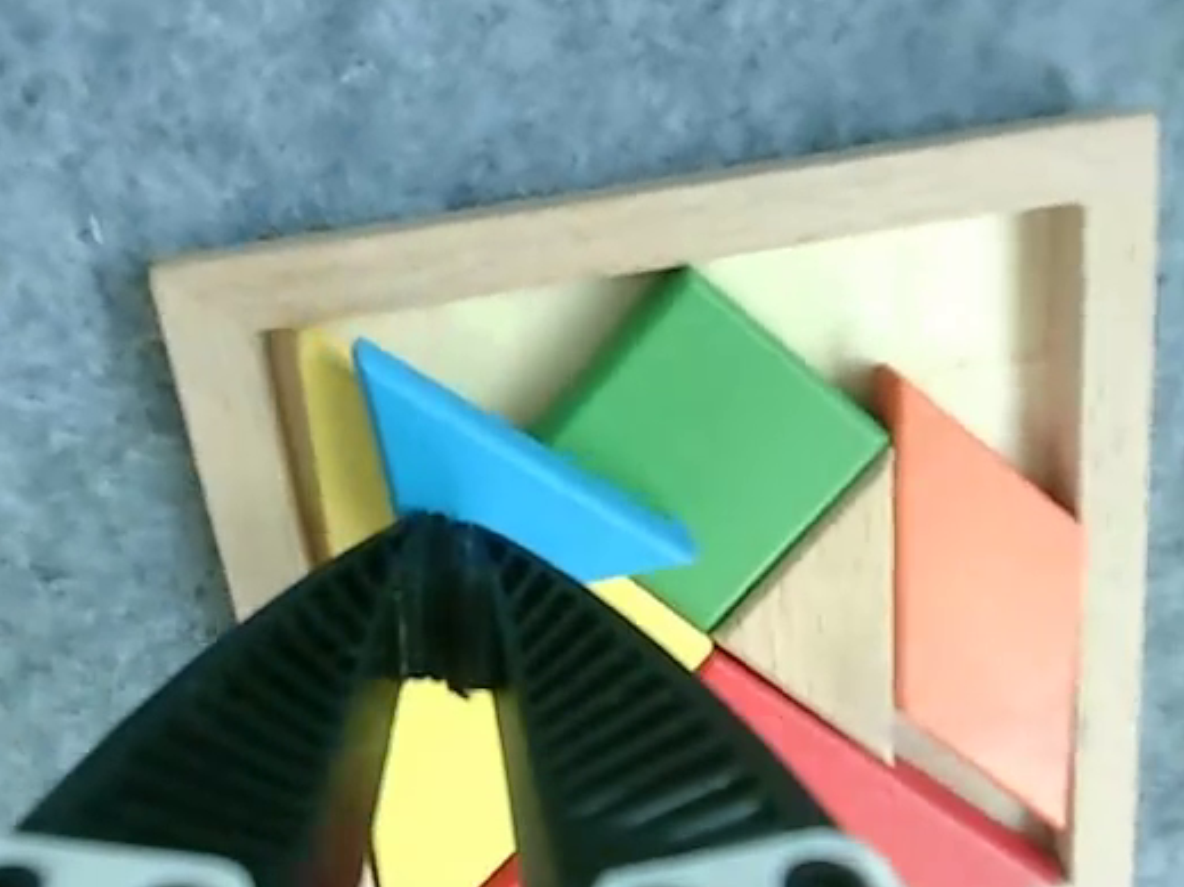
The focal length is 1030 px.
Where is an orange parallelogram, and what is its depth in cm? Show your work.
Location: (982, 578)
Endpoints: (895, 610), (1080, 598)
Size in pixels = sqrt((1080 - 895)^2 + (610 - 598)^2) = 185 px
Real size ≈ 2.5 cm
Depth = focal length * real size / size in pixels = 1030 * 2.5 / 185 = 13.9 cm
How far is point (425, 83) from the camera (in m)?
0.122
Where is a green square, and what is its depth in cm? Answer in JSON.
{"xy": [719, 429], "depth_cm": 12.6}
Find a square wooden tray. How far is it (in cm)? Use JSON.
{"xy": [676, 229], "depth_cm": 12.0}
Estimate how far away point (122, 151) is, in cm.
12.2
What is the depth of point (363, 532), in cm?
12.9
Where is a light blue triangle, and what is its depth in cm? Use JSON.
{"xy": [493, 454], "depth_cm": 11.7}
